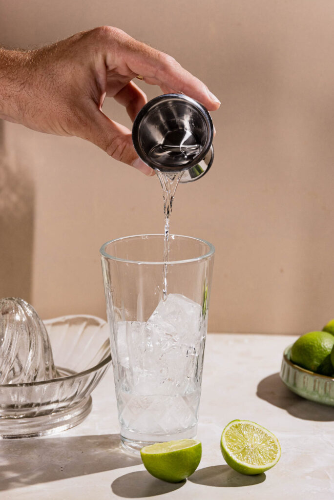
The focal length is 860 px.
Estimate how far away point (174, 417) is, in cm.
63.8
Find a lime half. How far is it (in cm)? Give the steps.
Position in the image: (172, 459)
Edge pixels: (143, 463), (201, 455)
Size in the image = √((201 - 143)² + (463 - 455)²) = 59 px
Actual size ≈ 4.2 cm
Depth = focal length · actual size / size in the image = 860 · 4.2 / 59 = 61.2 cm
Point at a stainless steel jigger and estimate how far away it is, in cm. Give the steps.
Position in the image: (175, 135)
Edge pixels: (147, 103), (206, 171)
Size in the image = √((206 - 147)² + (171 - 103)²) = 90 px
Actual size ≈ 6.8 cm
Depth = focal length · actual size / size in the image = 860 · 6.8 / 90 = 65.0 cm
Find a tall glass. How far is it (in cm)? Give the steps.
Position in the image: (157, 333)
Edge pixels: (157, 234), (157, 441)
Size in the image = 441 - 234 = 207 px
Actual size ≈ 15.2 cm
Depth = focal length · actual size / size in the image = 860 · 15.2 / 207 = 63.1 cm
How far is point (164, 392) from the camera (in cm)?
63.1
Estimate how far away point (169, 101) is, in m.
0.640
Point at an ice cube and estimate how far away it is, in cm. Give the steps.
Position in the image: (175, 321)
Edge pixels: (153, 340), (197, 303)
Size in the image = √((197 - 153)² + (340 - 303)²) = 57 px
Actual size ≈ 4.2 cm
Depth = focal length · actual size / size in the image = 860 · 4.2 / 57 = 63.4 cm
